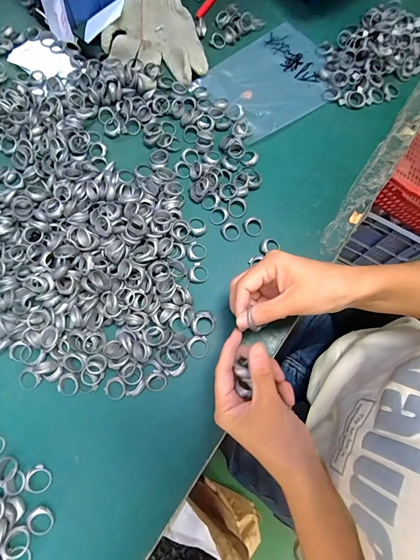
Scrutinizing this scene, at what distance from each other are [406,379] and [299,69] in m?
0.45

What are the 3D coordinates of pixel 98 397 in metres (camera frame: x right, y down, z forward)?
(-0.115, 0.121, 0.337)

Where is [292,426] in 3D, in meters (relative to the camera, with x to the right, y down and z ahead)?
(0.068, 0.121, 0.271)

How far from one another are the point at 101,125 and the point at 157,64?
0.406 feet

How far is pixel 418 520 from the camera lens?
0.20m

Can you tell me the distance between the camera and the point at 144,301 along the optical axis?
1.158ft

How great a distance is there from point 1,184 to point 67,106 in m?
0.14

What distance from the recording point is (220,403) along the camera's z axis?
287 millimetres

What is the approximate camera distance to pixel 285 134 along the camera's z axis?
43.0 cm

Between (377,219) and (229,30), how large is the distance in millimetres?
651

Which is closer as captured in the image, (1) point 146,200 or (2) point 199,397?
(2) point 199,397

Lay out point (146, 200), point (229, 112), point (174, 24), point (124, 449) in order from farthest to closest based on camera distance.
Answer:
point (174, 24)
point (229, 112)
point (146, 200)
point (124, 449)

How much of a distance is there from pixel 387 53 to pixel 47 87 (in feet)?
1.55

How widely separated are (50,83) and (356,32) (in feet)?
1.46

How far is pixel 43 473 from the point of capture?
31.8cm

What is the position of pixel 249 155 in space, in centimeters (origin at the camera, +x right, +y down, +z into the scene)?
(5.2, -16.1, 42.6)

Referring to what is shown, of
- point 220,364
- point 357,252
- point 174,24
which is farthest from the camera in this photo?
point 357,252

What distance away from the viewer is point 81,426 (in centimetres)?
33.0

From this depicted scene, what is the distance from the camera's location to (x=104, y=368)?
1.120 feet

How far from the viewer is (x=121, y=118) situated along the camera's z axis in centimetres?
44.9

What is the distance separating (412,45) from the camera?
1.566 ft

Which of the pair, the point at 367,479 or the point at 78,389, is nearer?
the point at 367,479

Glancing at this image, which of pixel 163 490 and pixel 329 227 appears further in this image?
pixel 329 227
